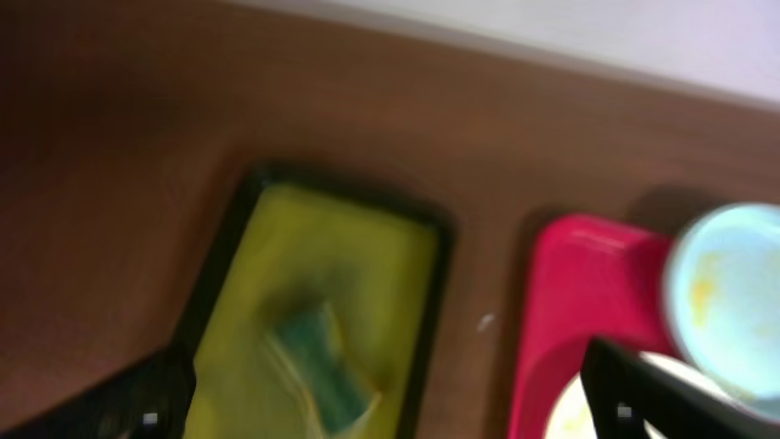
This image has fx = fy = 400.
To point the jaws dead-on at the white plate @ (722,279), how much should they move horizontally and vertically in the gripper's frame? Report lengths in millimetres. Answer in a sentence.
You'd move 315mm to the right and 142mm down.

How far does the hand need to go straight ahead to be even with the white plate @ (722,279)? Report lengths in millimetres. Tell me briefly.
The white plate @ (722,279): 239mm.

